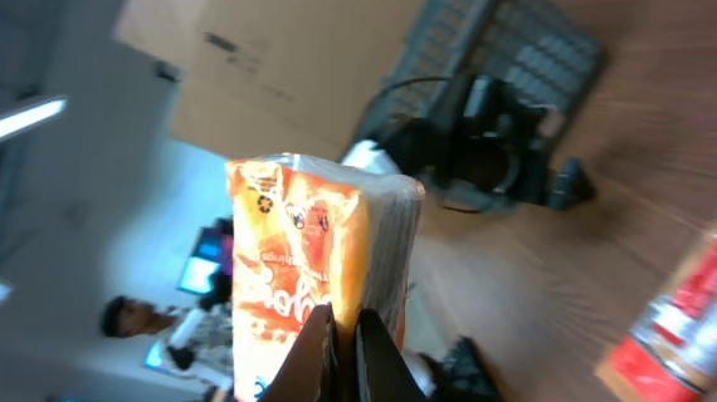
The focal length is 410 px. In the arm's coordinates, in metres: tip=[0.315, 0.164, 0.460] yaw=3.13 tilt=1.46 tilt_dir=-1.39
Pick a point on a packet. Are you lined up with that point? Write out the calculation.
Packet: pixel (300, 246)
Going straight down, the gripper lands: right of the image
Error right in the image: about 0.002 m
Error up in the image: about 0.018 m
Image right, in the arm's axes = (cos(yaw), sin(yaw)) = (cos(3.13), sin(3.13)) = (-1.000, 0.012)
Image up, in the arm's axes = (-sin(yaw), cos(yaw)) = (-0.012, -1.000)
Move = error right * image right + error up * image up = 0.002 * (-1.000, 0.012) + 0.018 * (-0.012, -1.000) = (-0.002, -0.018) m
New position = tip + move = (0.315, 0.164) + (-0.002, -0.018) = (0.313, 0.146) m
Length of the move = sqrt((-0.002)^2 + (-0.018)^2) = 0.018 m
Lined up (within 0.02 m)? 0.018 < 0.02, so yes
